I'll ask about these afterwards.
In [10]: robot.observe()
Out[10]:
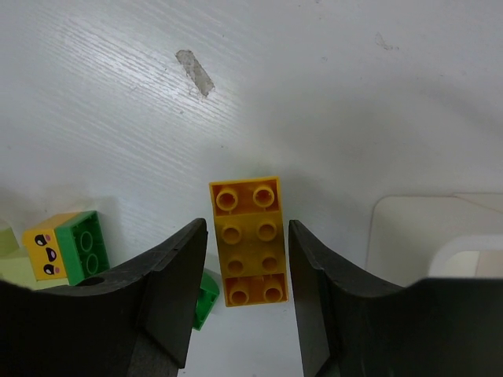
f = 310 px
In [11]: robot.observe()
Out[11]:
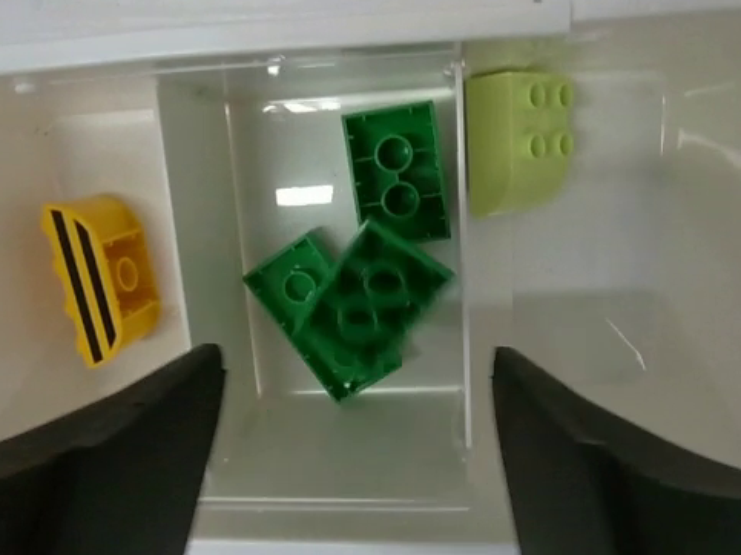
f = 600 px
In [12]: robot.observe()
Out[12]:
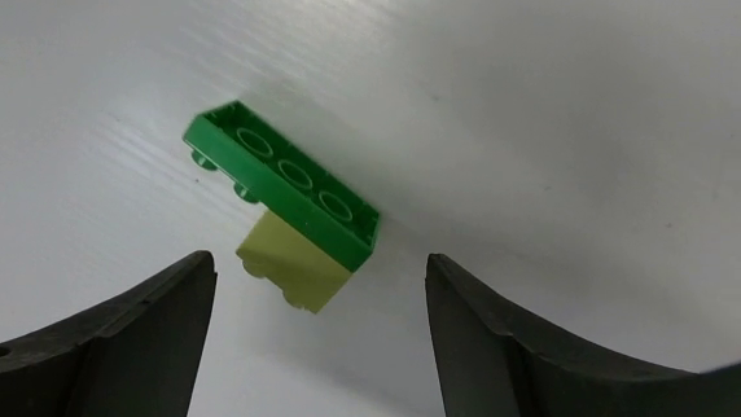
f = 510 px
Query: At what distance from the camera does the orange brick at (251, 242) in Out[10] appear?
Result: By my estimate, the orange brick at (251, 242) in Out[10] is 13.6 centimeters from the camera.
